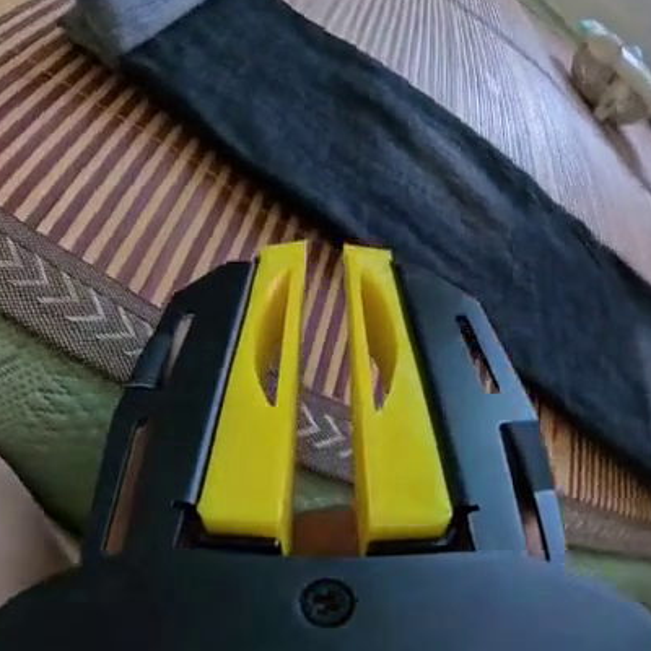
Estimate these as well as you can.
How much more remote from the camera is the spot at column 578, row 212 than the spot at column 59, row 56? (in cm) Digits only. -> 39.8
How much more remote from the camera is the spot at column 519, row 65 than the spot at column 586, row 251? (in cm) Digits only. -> 27.4
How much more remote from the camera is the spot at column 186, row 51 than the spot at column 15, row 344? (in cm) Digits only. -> 8.8
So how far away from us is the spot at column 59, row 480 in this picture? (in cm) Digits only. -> 23.1
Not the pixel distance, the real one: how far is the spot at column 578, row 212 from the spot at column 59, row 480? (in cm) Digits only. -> 75.6
